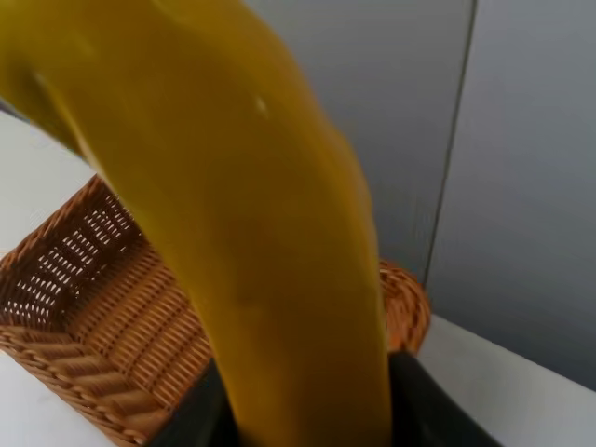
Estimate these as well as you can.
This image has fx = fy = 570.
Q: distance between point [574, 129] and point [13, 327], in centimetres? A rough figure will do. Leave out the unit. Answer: 41
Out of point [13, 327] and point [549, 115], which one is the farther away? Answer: point [13, 327]
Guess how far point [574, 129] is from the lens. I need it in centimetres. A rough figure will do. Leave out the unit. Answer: 36
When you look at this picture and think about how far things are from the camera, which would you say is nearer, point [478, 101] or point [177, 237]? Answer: point [177, 237]
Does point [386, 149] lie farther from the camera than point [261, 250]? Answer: yes
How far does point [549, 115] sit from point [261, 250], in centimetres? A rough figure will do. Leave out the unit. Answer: 34
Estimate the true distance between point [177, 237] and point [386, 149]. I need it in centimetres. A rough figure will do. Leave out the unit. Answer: 45
